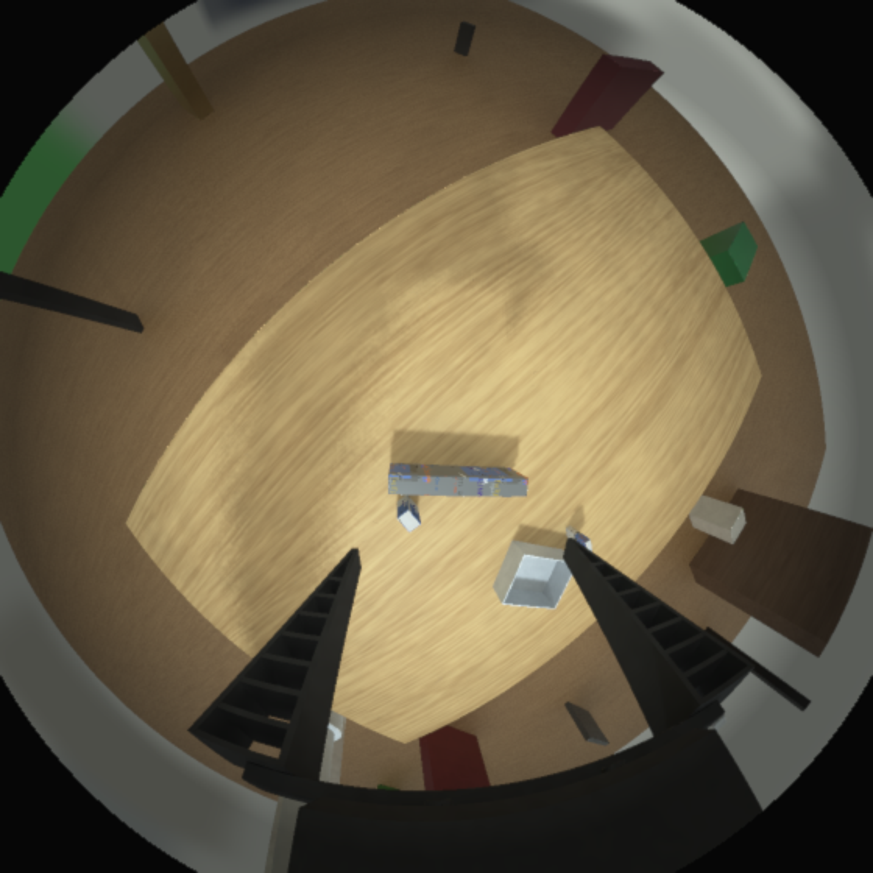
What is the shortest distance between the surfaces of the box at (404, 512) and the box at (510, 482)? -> About 1.5 cm
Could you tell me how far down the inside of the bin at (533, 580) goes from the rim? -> About 3.9 cm
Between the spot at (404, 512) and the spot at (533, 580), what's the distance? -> About 21.5 cm
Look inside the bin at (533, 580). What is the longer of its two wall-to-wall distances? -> About 7.5 cm
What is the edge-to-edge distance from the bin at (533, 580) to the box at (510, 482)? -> About 7.3 cm
